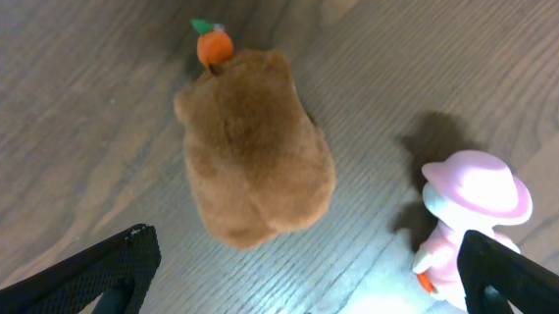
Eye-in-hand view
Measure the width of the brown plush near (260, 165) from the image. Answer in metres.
0.069 metres
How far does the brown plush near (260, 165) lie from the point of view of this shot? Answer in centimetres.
14.6 centimetres
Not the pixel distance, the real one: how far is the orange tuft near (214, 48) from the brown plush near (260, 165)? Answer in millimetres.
78 millimetres
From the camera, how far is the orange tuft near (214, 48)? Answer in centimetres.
18.1 centimetres
